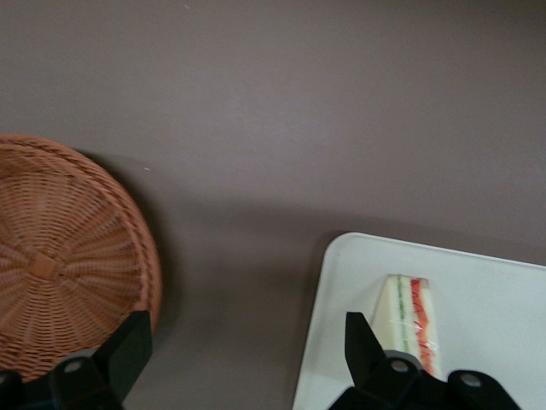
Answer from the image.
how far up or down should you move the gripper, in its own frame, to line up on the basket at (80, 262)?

0.045 m down

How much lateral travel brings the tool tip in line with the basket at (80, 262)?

0.212 m to the left

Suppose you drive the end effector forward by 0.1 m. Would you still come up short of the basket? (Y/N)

Y

